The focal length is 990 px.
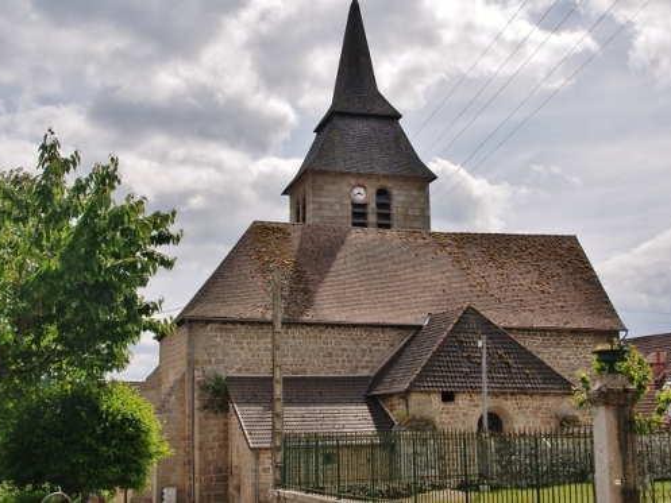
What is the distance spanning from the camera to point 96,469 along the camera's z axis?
2274 centimetres

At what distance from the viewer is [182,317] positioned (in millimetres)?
28509

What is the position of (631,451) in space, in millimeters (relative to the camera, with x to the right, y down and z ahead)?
(3289, 2222, 10920)

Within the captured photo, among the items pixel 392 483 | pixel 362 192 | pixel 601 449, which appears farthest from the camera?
pixel 362 192

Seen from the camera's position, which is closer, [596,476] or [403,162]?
[596,476]

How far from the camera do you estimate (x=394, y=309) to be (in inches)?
1195

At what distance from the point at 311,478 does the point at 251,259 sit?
1244 cm

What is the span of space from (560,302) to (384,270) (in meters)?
5.77

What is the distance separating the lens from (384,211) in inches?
1533

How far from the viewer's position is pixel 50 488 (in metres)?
23.3

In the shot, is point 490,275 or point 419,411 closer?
point 419,411

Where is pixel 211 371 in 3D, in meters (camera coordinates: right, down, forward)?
(-3.55, 3.44, 28.42)

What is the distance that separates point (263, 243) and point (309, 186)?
782 cm

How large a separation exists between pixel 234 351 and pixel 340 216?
11161mm

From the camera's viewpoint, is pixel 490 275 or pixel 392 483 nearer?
pixel 392 483

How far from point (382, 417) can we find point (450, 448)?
33.4 feet

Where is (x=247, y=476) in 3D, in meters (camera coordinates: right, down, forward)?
(-2.21, 5.68, 24.99)

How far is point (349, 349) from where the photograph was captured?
2945 centimetres

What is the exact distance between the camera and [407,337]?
2992cm

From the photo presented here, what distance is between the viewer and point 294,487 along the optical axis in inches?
756

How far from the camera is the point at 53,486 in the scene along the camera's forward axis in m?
23.1

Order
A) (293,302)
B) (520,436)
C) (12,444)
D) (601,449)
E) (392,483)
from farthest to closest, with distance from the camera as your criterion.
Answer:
(293,302), (12,444), (392,483), (520,436), (601,449)

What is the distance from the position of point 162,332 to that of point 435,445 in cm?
749
